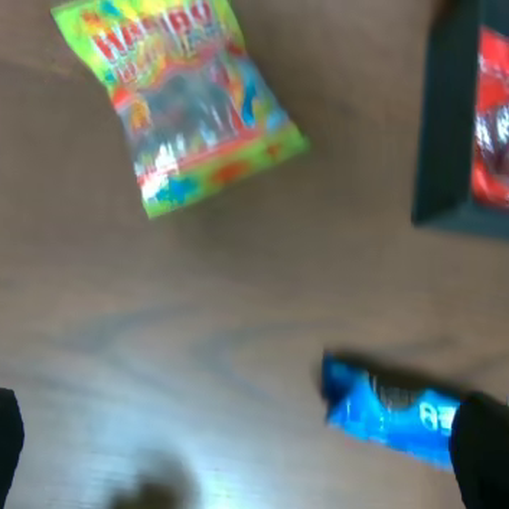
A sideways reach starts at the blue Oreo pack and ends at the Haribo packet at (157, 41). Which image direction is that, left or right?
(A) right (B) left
(B)

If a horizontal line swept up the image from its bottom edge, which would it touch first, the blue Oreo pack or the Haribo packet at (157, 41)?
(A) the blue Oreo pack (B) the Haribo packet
(A)

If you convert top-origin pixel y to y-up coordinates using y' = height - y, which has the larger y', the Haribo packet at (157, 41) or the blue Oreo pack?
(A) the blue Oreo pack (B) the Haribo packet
(B)

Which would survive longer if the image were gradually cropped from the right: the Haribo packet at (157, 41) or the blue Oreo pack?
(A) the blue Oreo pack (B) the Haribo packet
(B)

